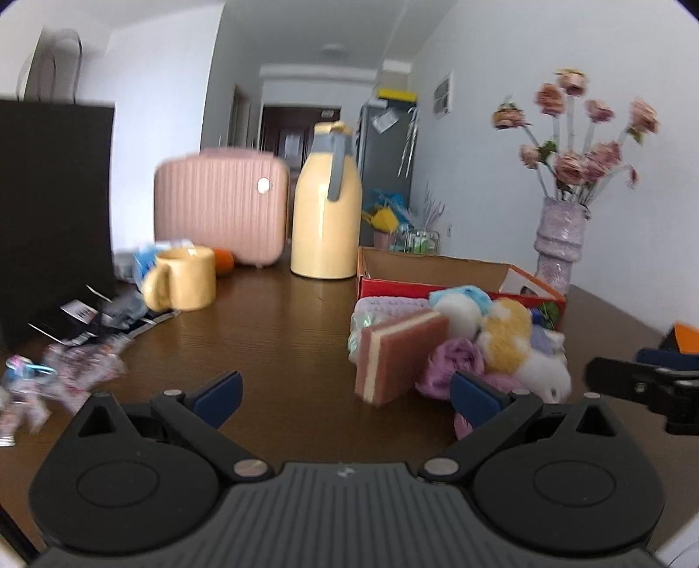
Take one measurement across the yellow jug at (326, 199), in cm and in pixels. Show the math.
Actual size ≈ 13.1 cm
Opposite edges: (294, 197), (361, 202)
Apparent size = sqrt((361 - 294)^2 + (202 - 197)^2) = 67 px
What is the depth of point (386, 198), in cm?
275.8
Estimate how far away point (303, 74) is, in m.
3.853
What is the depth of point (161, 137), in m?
2.334
